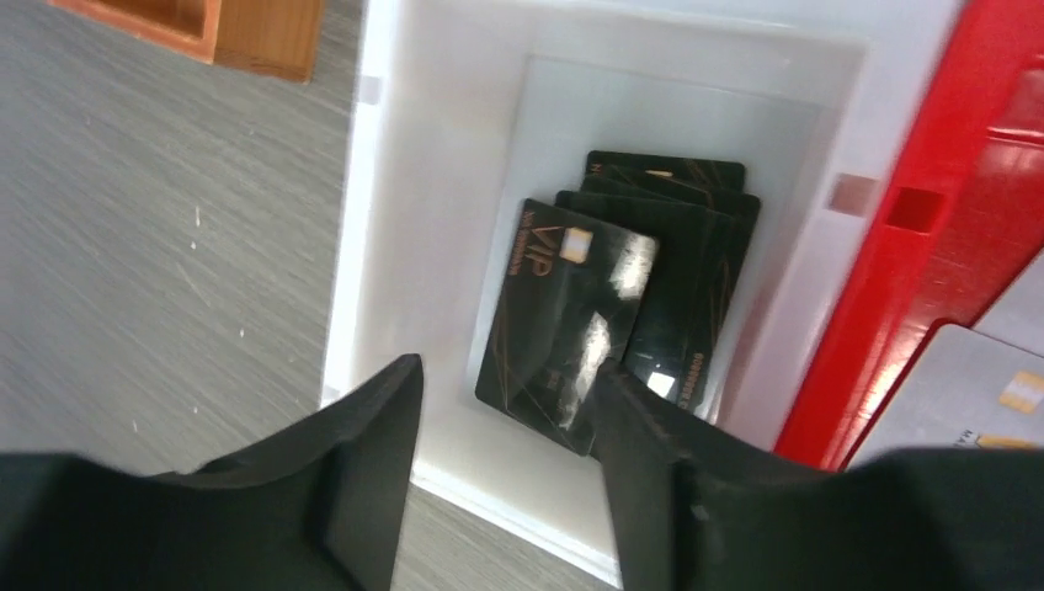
Question: Can I get the width of the credit card at (581, 259)? A rough figure will do.
Answer: Around 0.05 m across.

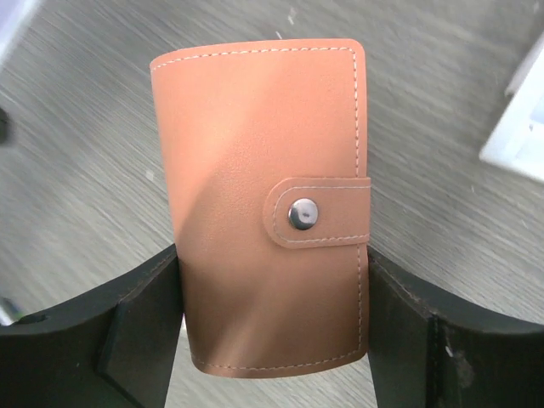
Question: Can I get the width of the card holder? A rough figure will do.
Answer: Around 0.06 m across.

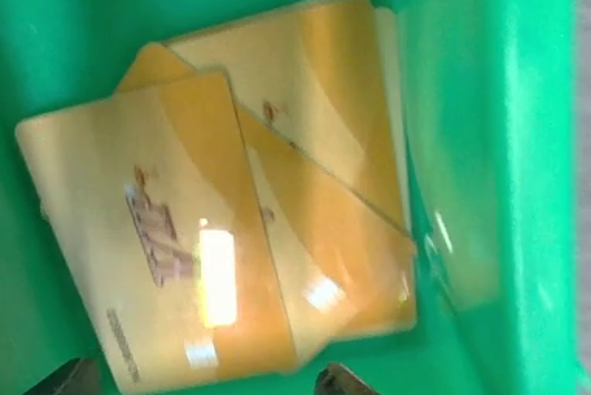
Question: Can I get the width of the yellowish card at (138, 166)? A rough figure will do.
Answer: Around 0.05 m across.

